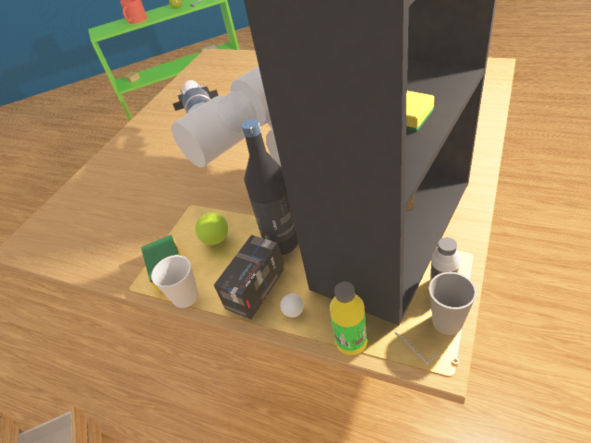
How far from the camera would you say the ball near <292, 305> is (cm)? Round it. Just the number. 82
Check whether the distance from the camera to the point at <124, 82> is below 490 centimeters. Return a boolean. true
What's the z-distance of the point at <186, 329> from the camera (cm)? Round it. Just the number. 193
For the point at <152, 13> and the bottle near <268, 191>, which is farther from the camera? point at <152, 13>
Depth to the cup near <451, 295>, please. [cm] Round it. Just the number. 78
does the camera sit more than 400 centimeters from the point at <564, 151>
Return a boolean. false
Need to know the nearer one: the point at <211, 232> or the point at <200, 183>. point at <211, 232>
